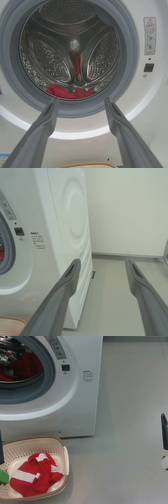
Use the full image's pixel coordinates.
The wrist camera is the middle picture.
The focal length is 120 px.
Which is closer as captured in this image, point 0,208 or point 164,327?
point 164,327

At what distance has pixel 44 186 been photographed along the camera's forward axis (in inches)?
9.80

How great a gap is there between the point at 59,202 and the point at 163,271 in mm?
836

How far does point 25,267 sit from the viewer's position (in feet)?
1.206

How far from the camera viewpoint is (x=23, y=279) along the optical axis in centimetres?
39.3

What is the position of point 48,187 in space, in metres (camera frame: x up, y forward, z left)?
(0.142, 0.260, 0.079)

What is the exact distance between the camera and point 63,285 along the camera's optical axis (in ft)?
0.246

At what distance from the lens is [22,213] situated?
0.267 m

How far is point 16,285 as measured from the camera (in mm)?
421

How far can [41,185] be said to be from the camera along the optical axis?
239mm

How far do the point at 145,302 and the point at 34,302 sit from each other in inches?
17.74

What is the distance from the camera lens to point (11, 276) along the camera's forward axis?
1.345 ft

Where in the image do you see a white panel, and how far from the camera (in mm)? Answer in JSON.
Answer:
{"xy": [135, 215], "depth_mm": 710}

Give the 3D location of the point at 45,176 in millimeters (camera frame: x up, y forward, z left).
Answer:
(160, 248, 82)

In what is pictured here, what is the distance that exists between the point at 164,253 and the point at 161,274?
170 millimetres

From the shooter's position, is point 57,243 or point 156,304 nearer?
point 156,304

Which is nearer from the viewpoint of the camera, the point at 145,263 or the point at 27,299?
the point at 27,299

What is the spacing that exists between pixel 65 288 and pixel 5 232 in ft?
1.054
